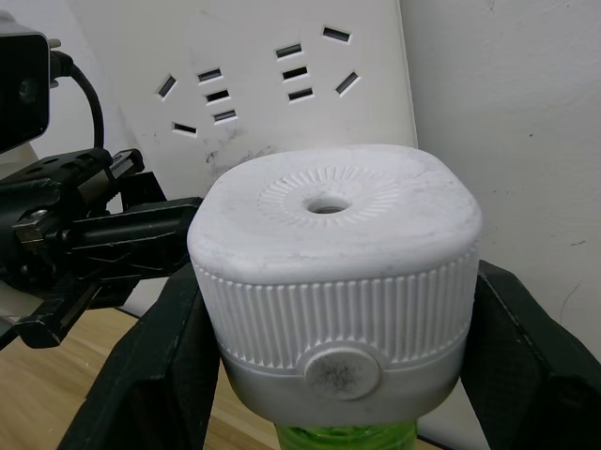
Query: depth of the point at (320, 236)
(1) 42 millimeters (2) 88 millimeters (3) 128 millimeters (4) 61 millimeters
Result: (4) 61 millimeters
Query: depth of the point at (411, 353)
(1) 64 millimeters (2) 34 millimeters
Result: (1) 64 millimeters
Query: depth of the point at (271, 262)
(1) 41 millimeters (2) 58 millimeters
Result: (2) 58 millimeters
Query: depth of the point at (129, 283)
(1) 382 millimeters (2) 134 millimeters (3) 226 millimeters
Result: (2) 134 millimeters
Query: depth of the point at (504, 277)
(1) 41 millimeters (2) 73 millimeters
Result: (2) 73 millimeters
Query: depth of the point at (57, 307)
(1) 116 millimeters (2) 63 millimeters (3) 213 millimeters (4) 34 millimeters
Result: (1) 116 millimeters
